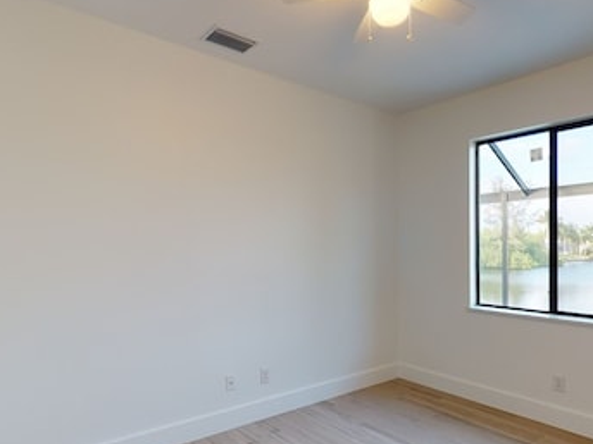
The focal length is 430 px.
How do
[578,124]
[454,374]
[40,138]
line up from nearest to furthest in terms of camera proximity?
[40,138]
[578,124]
[454,374]

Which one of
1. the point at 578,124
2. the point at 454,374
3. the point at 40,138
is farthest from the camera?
the point at 454,374

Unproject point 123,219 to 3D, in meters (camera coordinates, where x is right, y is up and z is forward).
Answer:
(-1.08, 0.01, 2.80)

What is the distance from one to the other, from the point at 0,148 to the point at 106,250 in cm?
76

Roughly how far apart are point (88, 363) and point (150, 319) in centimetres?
43

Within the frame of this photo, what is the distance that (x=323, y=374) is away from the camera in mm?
3711

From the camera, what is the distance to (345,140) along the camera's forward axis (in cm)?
401

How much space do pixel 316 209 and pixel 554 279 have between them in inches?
79.7

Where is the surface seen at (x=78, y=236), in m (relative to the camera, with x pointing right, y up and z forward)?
(-1.29, -0.10, 2.64)

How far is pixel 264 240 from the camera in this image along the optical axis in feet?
11.3

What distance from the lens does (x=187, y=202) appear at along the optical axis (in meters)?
3.06

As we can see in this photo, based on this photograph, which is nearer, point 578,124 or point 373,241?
point 578,124

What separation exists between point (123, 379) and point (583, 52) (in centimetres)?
378

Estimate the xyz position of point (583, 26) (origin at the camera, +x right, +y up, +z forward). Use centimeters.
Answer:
(177, 119, 258)

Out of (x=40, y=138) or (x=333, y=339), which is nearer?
(x=40, y=138)

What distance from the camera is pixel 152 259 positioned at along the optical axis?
9.51 feet

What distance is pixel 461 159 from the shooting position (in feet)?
12.5

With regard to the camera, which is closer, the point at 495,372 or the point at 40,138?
the point at 40,138

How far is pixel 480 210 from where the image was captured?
12.5ft

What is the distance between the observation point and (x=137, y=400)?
9.15ft

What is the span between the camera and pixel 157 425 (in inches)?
112

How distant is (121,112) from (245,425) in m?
2.35

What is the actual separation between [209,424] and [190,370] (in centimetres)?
41
